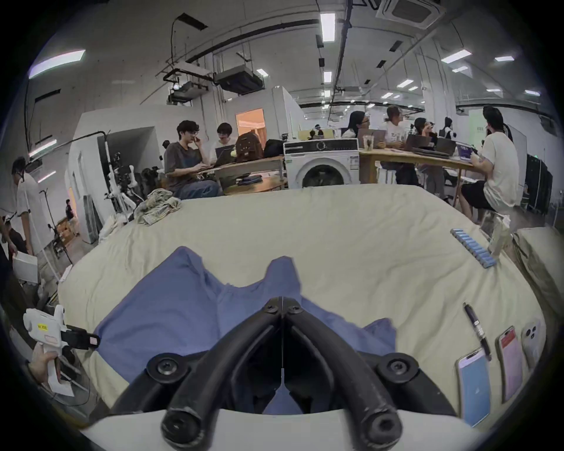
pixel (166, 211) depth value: 87.3 centimetres
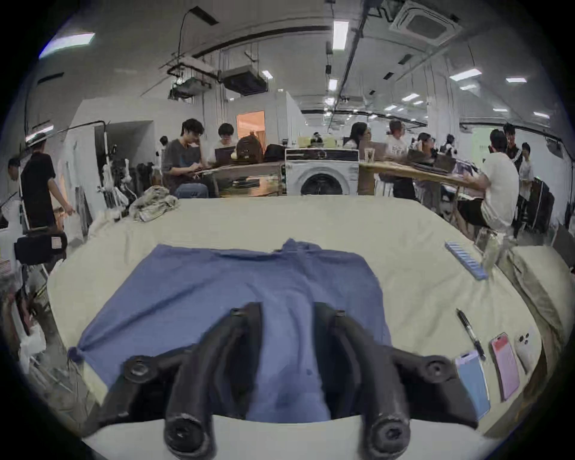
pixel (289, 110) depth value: 535.2 centimetres
